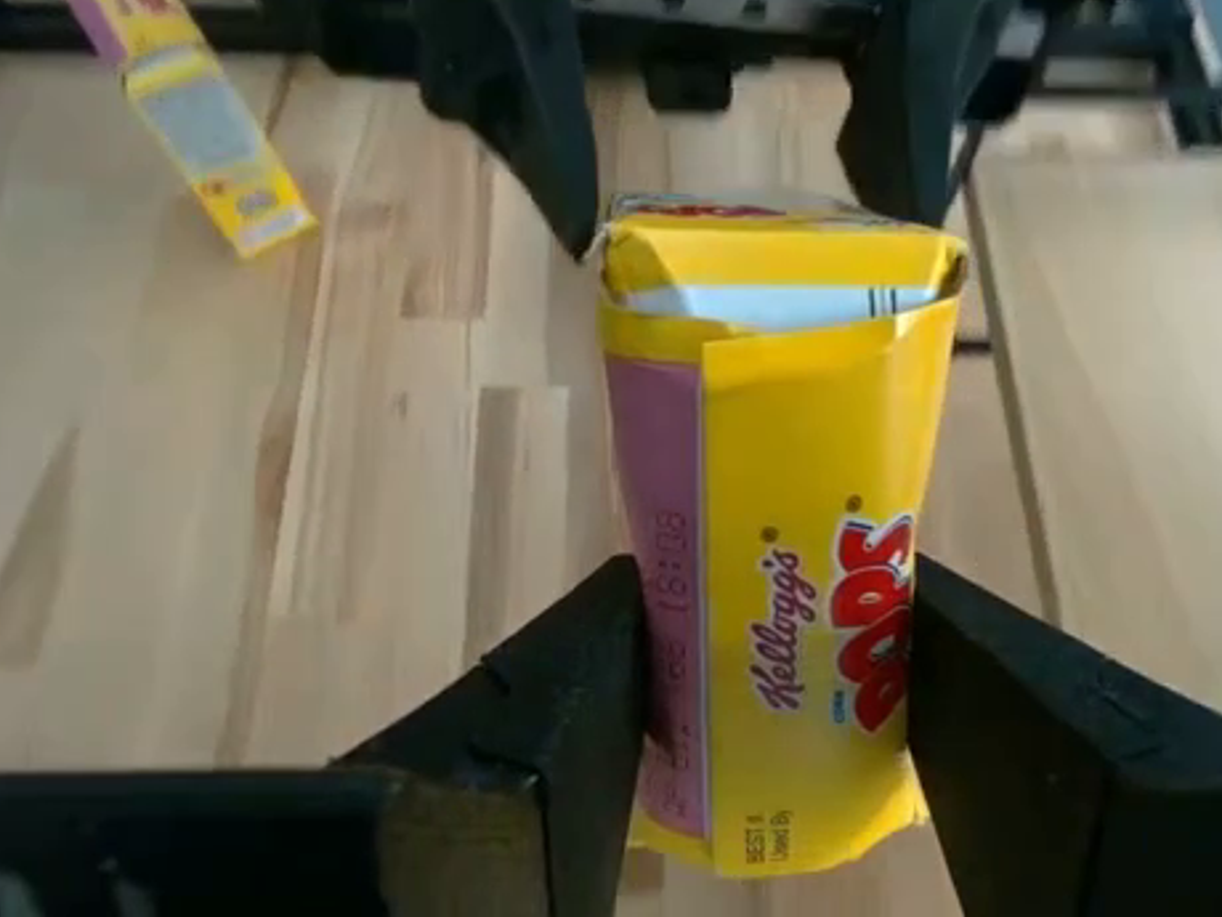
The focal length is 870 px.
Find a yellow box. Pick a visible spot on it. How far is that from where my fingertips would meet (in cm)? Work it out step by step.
Where the fingertips would meet: at (779, 586), depth ≈ 10.9 cm
Yellow box: at (187, 78), depth ≈ 35.2 cm
Ahead = object depth - fingertip depth = 35.2 - 10.9 = 24.3 cm
Right of the fingertips ≈ -22.1 cm
Down from the fingertips ≈ -16.7 cm
Total distance = √(ahead² + right² + down²) = √(24.3² + (-22.1)² + (-16.7)²) = 36.8 cm
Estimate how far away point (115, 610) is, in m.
0.382
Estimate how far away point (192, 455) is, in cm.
41.2
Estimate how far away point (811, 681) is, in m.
0.094
